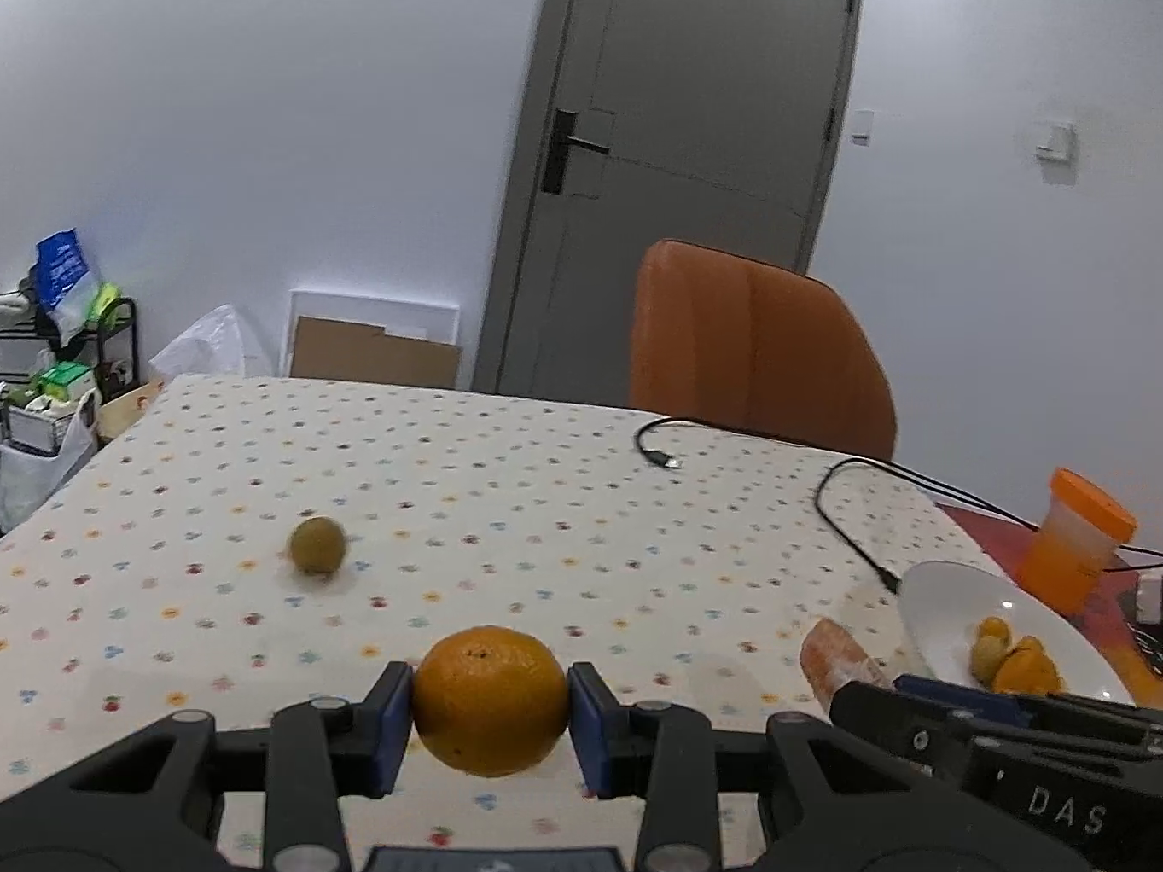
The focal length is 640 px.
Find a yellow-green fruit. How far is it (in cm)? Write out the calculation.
Location: (317, 543)
Edges: (287, 546), (345, 546)
Apparent span = 345 - 287 = 58 px
Real span ≈ 2.7 cm
Distance from the camera = focal length × real span / apparent span = 640 × 2.7 / 58 = 29.8 cm
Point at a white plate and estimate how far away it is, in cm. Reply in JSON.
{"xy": [943, 597], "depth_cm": 32.2}
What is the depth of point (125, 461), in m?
0.348
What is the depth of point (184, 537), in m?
0.295
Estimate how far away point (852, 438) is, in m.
0.753
